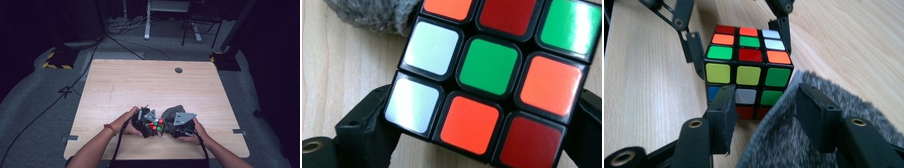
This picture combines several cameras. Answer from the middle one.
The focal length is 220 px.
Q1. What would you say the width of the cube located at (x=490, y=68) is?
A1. 0.016 m.

